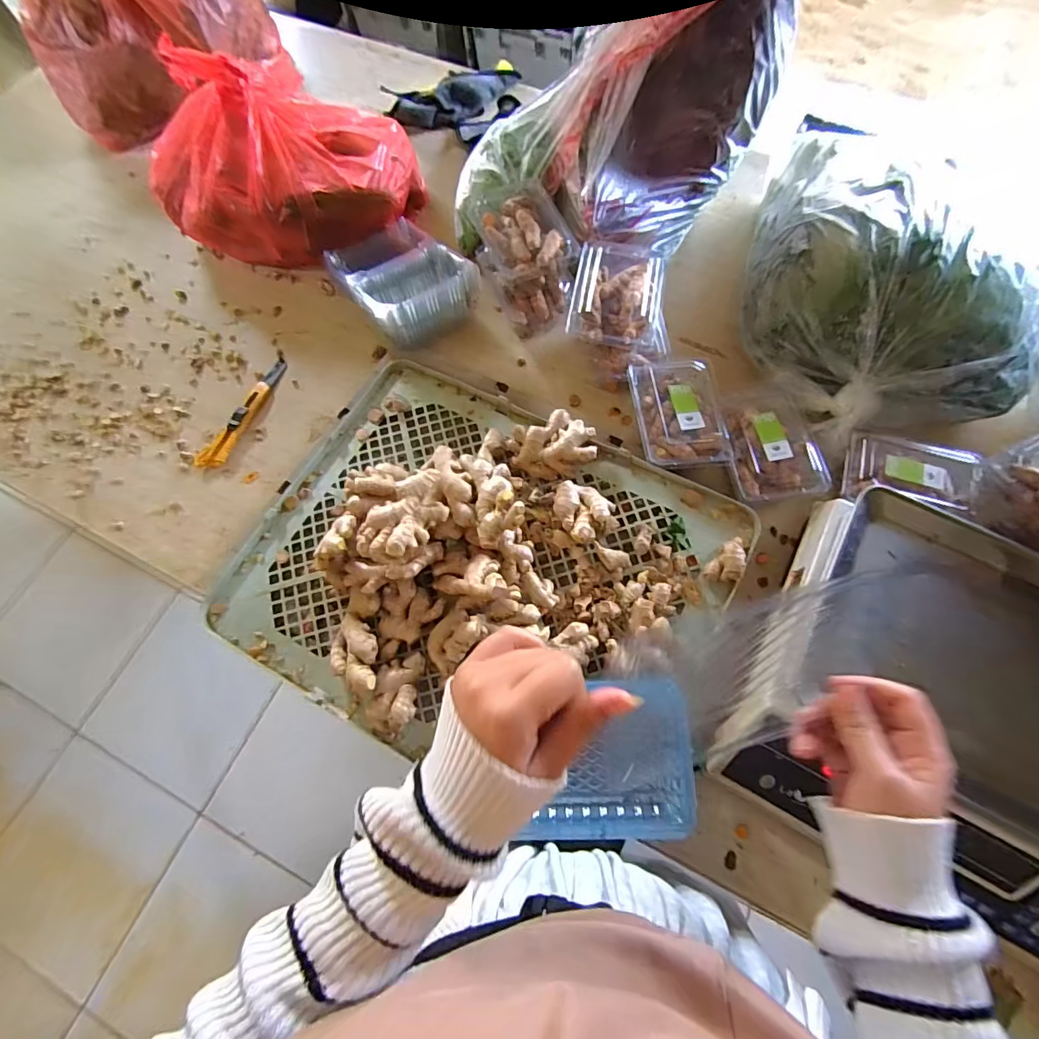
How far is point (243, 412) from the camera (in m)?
0.648
